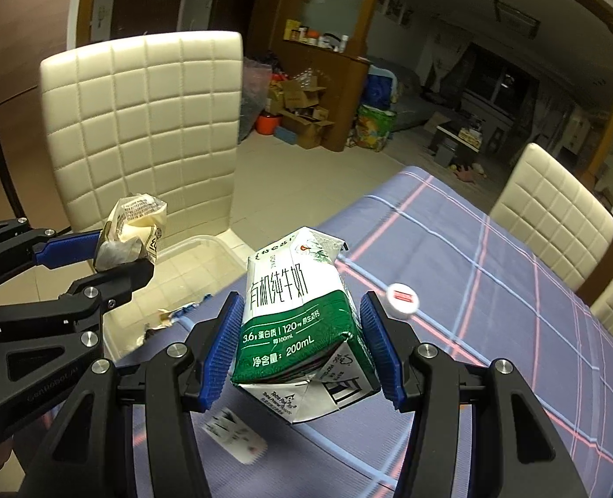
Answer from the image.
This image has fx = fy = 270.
Input: How far are the blurred small white packet at [237, 436] and the white bottle cap at [403, 300] from each other?
[1] 5.3 in
[2] 12.1 in
[3] 8.0 in
[4] 3.5 in
Output: 3
Input: I need to know which of the dented green-and-white milk carton at [299, 317] and the blurred small white packet at [237, 436] is farther from the camera.
[1] the dented green-and-white milk carton
[2] the blurred small white packet
Output: 2
Input: Work out which of the white bottle cap at [403, 300] and the purple checked tablecloth at [500, 304] is closer to the camera.
[1] the white bottle cap
[2] the purple checked tablecloth
Output: 1
Input: Tell me how much more distant the point at [485, 126] is than the point at [259, 220].
[1] 61.2 in
[2] 114.4 in
Output: 2
Input: Find the real distance, not the image one, between the purple checked tablecloth at [500, 304] and the dented green-and-white milk carton at [299, 317].
[1] 14.2 in
[2] 27.3 in
Output: 1
Input: Looking from the camera, how much further away is the point at [420, 102] than the point at [220, 178]?
[1] 75.7 in
[2] 131.9 in
[3] 229.7 in
[4] 400.1 in
Output: 2
